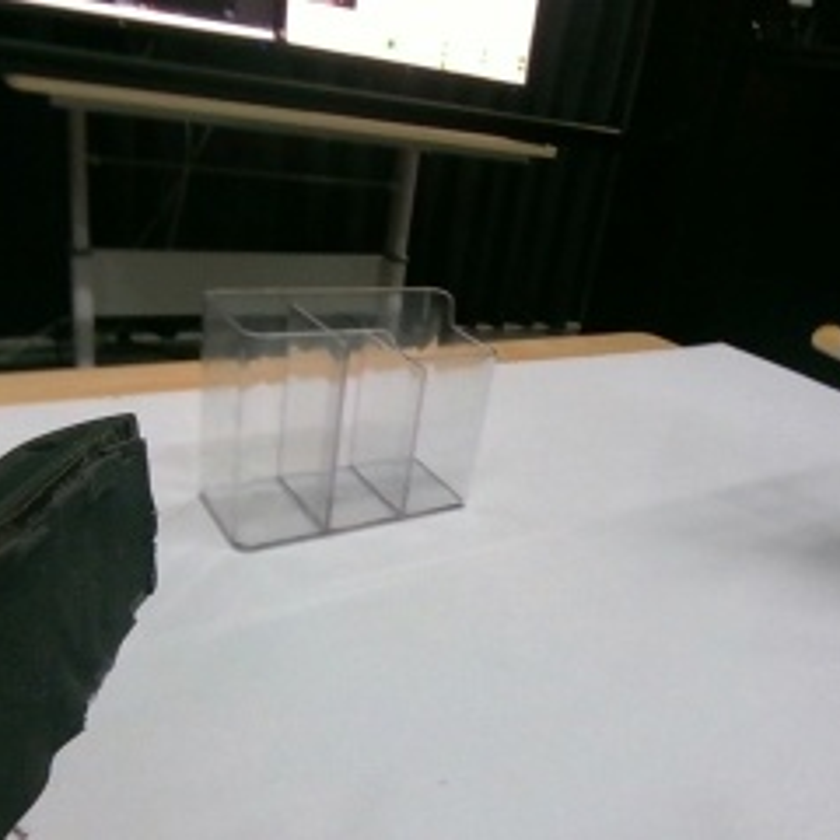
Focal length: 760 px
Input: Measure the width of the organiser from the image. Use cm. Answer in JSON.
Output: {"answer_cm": 13.2}
